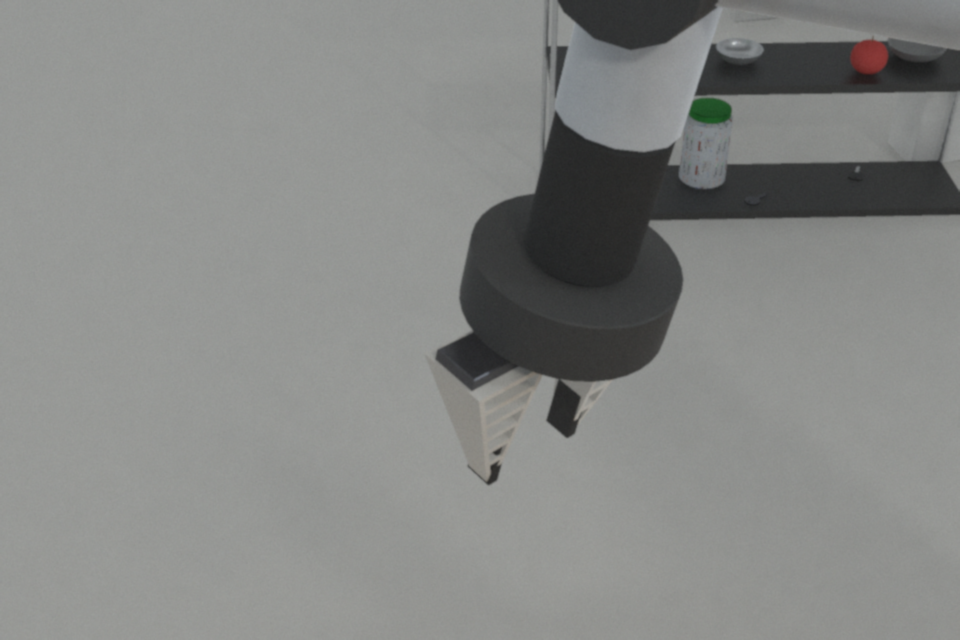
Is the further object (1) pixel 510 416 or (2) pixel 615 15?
(1) pixel 510 416

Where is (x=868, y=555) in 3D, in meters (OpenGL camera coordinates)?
(0.510, -0.309, -1.640)

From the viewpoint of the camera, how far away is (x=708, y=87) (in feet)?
6.957

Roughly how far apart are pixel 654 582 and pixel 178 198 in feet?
4.015

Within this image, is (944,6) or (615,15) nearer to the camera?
(944,6)

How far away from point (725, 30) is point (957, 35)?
270.8 cm

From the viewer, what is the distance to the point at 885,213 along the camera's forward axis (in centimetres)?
228.6

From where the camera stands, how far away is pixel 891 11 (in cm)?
33.4

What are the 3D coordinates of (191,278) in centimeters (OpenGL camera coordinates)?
(-49.5, 7.1, -214.2)

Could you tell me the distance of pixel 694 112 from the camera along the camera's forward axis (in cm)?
225.6

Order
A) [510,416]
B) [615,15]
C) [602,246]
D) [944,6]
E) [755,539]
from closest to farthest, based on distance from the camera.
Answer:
[944,6] < [615,15] < [602,246] < [510,416] < [755,539]

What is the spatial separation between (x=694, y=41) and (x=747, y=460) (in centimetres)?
145.0

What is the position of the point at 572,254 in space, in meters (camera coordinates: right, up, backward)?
(0.033, 0.024, -0.448)

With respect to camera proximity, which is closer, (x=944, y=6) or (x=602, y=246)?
(x=944, y=6)

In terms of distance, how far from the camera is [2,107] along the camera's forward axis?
8.653ft

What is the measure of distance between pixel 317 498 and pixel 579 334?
132.8cm

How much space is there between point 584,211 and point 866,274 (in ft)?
5.973

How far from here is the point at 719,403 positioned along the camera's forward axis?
6.168ft

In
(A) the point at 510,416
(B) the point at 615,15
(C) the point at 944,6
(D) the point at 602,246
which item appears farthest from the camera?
(A) the point at 510,416

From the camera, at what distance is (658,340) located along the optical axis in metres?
0.469

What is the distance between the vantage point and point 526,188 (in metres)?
2.371

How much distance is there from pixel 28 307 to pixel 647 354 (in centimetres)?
180.4

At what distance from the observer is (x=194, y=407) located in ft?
6.157
